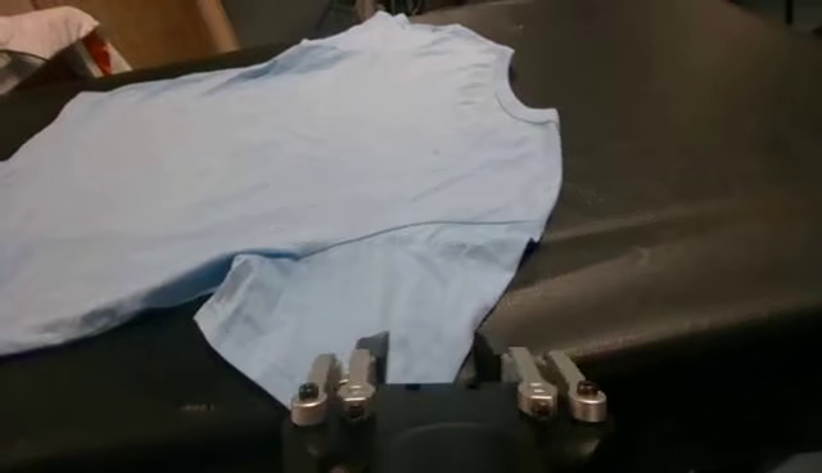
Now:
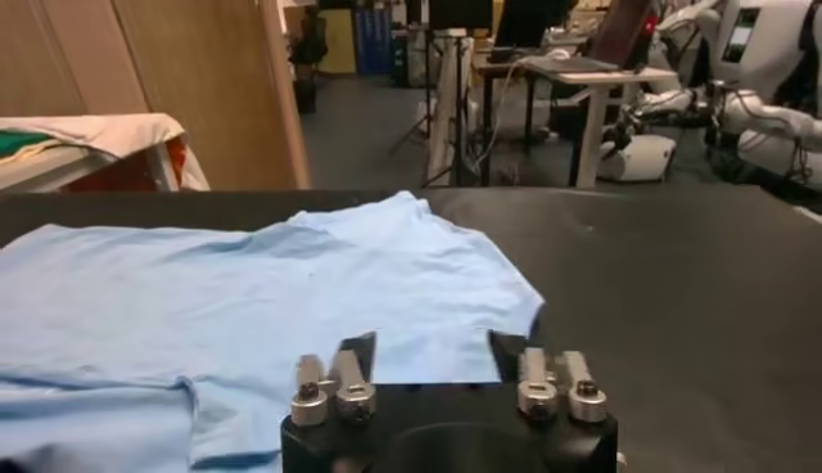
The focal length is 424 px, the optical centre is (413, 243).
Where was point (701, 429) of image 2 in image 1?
[603, 125]
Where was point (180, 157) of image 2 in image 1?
[103, 55]
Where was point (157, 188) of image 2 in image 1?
hidden
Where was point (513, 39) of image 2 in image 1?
out of view
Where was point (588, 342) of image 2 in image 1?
[527, 96]
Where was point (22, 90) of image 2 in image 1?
out of view
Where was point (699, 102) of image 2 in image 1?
out of view
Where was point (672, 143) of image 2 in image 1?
out of view
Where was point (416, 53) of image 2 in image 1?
out of view
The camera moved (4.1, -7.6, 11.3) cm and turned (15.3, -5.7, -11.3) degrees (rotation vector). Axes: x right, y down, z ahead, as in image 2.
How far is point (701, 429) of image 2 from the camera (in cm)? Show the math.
Same point in image 1: (603, 125)
Lens distortion: small
Without the rotation = (603, 125) rotated by (-15.3, 5.7, 11.3) degrees = (659, 282)
Disparity in y = 282 - 429 = -147 px
Pixels from centre = 282 - 243 = 39 px
Depth = (focal length * move down - pixels from centre * move ahead) / disparity = (424 * (-7.6) - 39 * 11.3) / (-147) = (-3222.4 - 440.7) / (-147) = -3663.1 / (-147) = 24.9 cm
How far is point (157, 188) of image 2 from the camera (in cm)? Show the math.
Same point in image 1: hidden, so can't triangulate
Estimated depth ~ 119.4 cm
